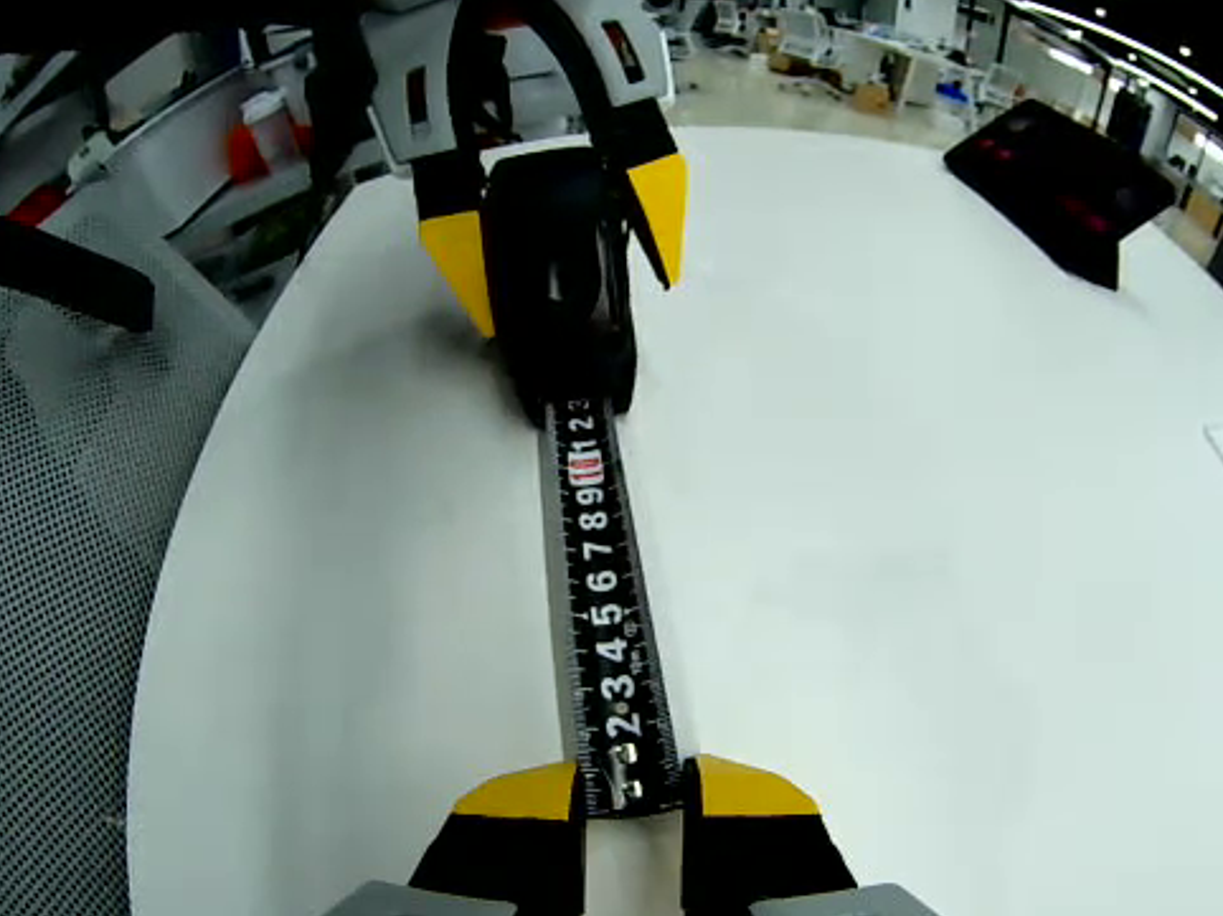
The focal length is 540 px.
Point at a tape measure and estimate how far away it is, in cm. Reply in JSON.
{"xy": [625, 757], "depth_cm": 11.4}
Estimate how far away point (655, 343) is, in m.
0.226
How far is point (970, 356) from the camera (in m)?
0.218
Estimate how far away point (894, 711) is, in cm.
13.0
